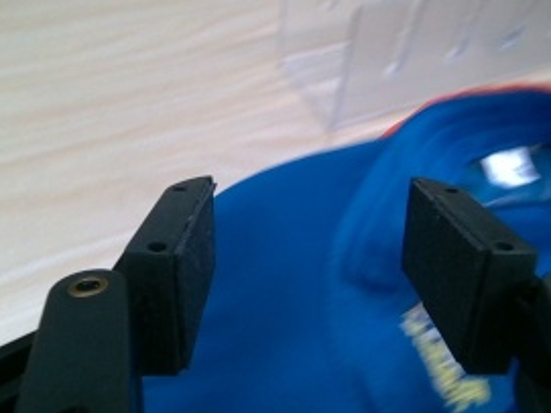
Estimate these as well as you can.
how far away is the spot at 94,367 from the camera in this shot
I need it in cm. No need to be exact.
It's 6 centimeters away.
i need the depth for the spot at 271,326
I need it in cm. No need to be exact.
15 centimeters from the camera.
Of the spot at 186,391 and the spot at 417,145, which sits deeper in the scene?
That's the spot at 417,145.
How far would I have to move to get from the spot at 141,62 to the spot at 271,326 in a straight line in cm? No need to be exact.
Around 18 centimeters.
